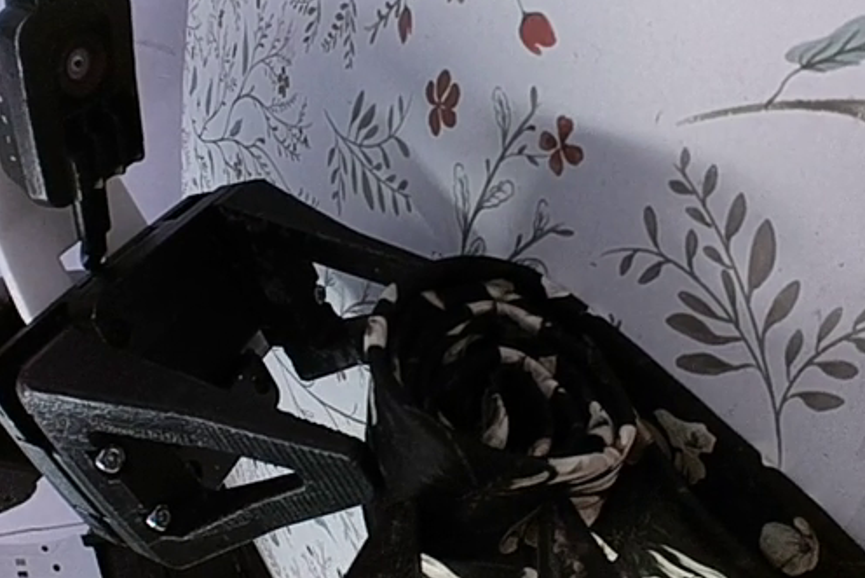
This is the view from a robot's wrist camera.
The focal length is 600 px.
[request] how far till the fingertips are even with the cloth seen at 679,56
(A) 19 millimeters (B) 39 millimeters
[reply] B
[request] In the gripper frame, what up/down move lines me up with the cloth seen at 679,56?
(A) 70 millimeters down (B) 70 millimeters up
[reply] B
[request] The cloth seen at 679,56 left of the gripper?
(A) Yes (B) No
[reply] B
